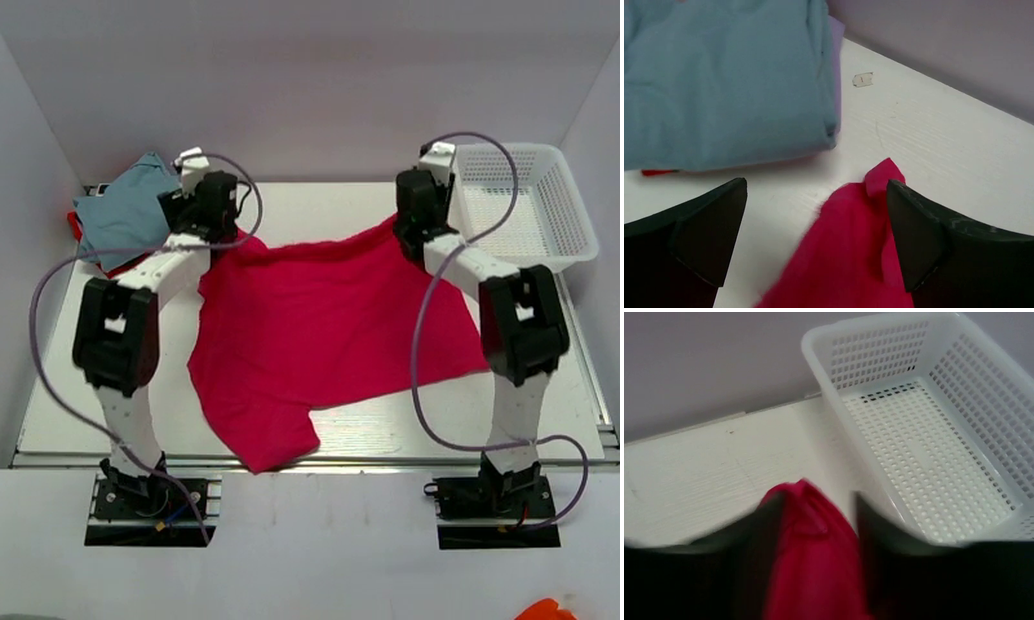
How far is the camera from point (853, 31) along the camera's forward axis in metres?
0.363

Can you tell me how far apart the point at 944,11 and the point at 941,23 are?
0.015m

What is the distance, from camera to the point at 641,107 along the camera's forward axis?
0.754 ft

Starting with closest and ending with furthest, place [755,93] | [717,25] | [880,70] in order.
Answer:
1. [755,93]
2. [717,25]
3. [880,70]

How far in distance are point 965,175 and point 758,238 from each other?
0.257 m

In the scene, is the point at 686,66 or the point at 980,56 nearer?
the point at 686,66

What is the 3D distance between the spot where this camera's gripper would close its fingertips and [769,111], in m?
0.092

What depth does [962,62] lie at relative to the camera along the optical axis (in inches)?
12.37

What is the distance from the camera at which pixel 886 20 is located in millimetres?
321

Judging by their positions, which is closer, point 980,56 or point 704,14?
point 704,14

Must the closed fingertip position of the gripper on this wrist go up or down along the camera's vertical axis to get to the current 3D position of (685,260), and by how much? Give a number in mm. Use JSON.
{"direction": "down", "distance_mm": 19}

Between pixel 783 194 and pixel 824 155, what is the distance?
0.069 metres

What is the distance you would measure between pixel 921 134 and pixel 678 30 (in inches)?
11.75

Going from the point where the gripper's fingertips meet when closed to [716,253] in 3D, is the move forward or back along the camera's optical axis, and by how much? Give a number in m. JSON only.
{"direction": "back", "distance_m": 0.038}

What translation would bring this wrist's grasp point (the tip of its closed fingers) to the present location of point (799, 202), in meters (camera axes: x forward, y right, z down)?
(0.147, -0.023, 0.037)

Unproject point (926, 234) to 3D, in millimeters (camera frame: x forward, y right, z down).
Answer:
(90, 37, 28)

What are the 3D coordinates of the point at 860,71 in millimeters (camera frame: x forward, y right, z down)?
(354, 51, -119)

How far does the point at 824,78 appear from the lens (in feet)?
0.737

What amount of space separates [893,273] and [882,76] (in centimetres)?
25.1

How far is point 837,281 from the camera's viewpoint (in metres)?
0.263

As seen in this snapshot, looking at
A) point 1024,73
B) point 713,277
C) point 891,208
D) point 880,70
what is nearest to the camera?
point 713,277

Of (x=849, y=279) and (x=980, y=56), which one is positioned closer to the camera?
(x=849, y=279)

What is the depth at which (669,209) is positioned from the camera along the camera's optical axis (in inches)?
3.84

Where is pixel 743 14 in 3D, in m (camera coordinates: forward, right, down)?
(0.250, -0.081, -0.142)

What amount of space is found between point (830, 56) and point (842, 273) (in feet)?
0.727

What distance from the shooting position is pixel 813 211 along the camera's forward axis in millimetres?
293

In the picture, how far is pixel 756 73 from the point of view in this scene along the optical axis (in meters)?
0.223
